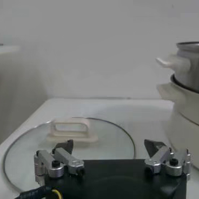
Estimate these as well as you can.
Pixel <178, 121> is how far from the camera? Use inches. Roughly is fine. Answer in a sentence.
Pixel <178, 121> sits about 14 in away.
Could you check if pixel <184, 134> is closer to the camera than 5 in?
No.
Distance of pixel <3, 180> from the lens? Use inches. Roughly is fine. Answer in a sentence.
It's roughly 12 in from the lens.
Out of pixel <99, 134> and pixel <93, 186>, which is closer in? Tell me briefly.
Pixel <93, 186>.
Measure how far pixel <3, 180> and pixel <179, 24> are from each other. Use inches. Roughly is fine. Answer in a sentence.
My estimate is 26 in.
What is the true 3D distance from pixel <99, 134> to pixel <93, 186>? Use inches. Roughly is fine. Answer in a sentence.
My estimate is 12 in.
Estimate the distance from the camera to pixel <179, 24>. Use inches. Roughly is fine. Tell me briefly.
23 in.
